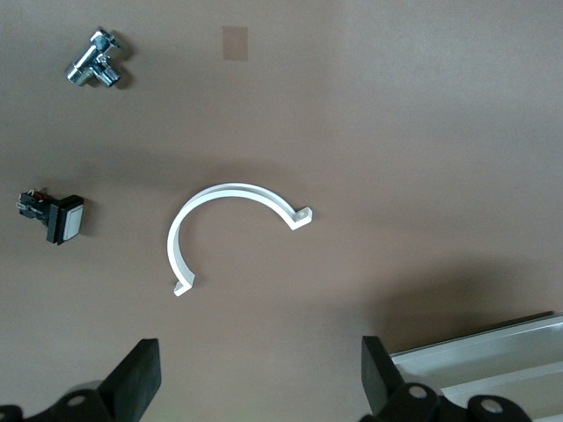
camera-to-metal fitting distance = 313 mm
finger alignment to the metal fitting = left by 167 mm, then up by 188 mm
